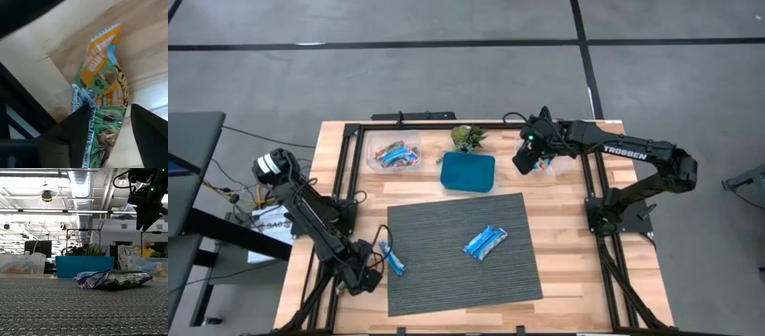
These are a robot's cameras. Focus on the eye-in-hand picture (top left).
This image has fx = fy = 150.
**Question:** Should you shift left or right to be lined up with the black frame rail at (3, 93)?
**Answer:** Left.

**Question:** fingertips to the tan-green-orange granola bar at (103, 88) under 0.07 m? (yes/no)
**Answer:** Yes.

